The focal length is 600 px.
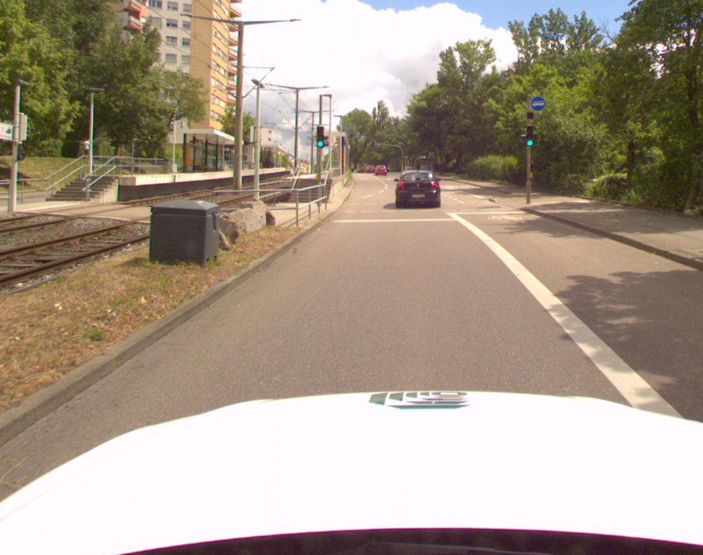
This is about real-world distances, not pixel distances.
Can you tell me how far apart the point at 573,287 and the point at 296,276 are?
376 cm

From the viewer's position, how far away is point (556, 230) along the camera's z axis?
13.7m

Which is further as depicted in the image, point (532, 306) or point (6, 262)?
point (6, 262)

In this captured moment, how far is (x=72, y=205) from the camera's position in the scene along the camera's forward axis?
75.4 feet

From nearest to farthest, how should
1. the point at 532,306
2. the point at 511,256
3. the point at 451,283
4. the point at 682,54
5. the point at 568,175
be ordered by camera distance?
the point at 532,306 → the point at 451,283 → the point at 511,256 → the point at 682,54 → the point at 568,175

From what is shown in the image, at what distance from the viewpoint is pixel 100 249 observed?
11.4 meters

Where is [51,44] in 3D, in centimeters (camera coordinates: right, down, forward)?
(-1733, -1342, 3495)

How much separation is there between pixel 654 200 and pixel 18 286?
17143 mm

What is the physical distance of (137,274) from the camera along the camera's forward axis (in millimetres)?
7750

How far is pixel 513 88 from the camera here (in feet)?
111

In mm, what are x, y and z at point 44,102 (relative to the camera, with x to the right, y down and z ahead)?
(-16757, -9591, 33775)

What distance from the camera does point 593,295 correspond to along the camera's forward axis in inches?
272

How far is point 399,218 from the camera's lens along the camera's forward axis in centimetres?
1751

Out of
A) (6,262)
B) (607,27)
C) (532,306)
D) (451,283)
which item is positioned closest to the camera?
(532,306)

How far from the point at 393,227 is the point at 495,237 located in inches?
133

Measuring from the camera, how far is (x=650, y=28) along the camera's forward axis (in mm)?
14079

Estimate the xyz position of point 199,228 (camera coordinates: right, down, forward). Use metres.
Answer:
(-2.01, -0.69, 8.39)

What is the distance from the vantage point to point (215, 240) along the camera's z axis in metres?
8.84

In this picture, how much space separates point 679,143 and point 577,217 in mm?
4028

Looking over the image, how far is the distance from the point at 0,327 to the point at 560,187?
27564 mm

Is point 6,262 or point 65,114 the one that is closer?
point 6,262

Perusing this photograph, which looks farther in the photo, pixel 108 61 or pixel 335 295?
pixel 108 61

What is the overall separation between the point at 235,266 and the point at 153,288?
68.9 inches
